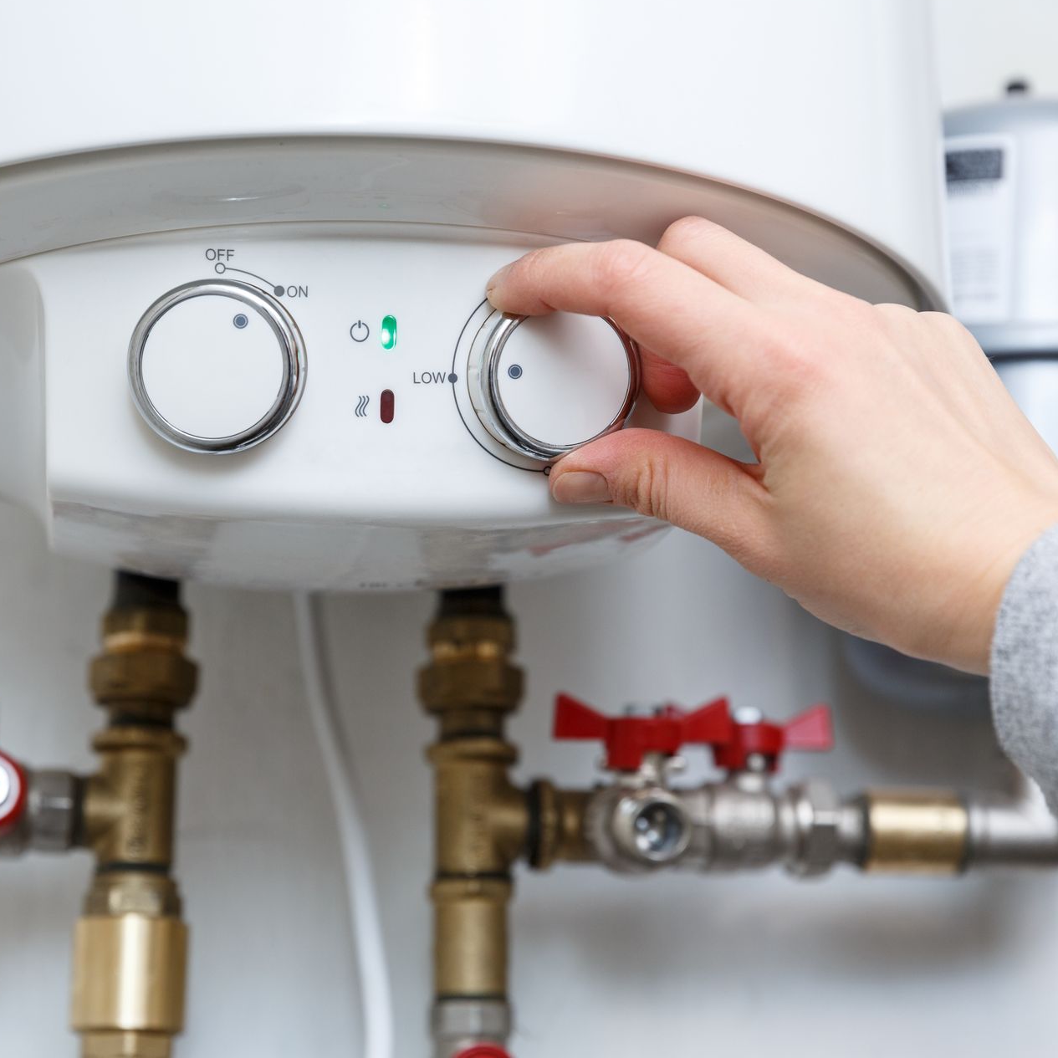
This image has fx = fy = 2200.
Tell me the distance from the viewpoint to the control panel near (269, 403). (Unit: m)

0.596 m

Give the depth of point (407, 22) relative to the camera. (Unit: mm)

572 mm

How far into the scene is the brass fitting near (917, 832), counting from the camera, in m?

0.809 m

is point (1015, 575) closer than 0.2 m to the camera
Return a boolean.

False

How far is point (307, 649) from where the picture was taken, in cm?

85.1 cm

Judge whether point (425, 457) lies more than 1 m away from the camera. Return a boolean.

False

